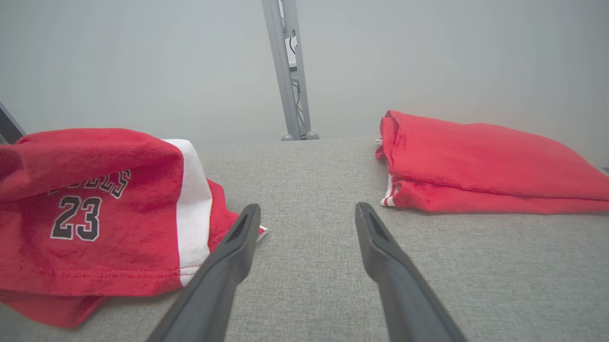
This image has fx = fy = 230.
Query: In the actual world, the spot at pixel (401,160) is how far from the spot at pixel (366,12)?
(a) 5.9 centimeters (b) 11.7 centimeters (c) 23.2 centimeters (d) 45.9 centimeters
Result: d
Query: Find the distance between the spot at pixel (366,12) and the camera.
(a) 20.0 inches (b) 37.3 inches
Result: a
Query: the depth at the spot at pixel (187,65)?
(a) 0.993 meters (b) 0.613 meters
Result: b
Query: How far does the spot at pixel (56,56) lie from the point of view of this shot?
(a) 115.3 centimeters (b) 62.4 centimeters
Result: b
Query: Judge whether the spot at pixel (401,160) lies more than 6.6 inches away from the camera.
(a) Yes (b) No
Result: a
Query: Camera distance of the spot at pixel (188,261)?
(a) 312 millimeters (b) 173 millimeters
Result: b
